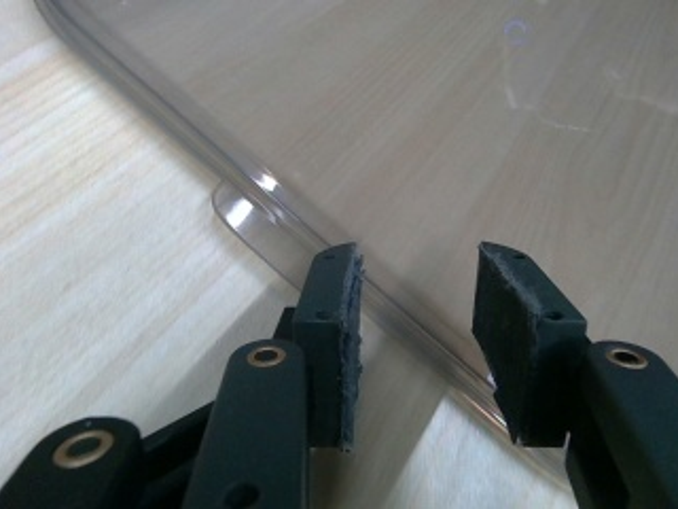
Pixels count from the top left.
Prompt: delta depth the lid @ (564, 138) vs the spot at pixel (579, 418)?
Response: 3.6 in.

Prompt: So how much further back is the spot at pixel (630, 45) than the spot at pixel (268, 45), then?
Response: 1.8 in.

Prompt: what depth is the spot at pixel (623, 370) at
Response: 2.4 in.

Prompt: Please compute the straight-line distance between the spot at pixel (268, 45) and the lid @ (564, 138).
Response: 4.2 in.

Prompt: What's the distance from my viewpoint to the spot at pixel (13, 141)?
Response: 4.6 in.

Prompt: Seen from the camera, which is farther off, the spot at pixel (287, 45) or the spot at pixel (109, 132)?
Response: The spot at pixel (287, 45).

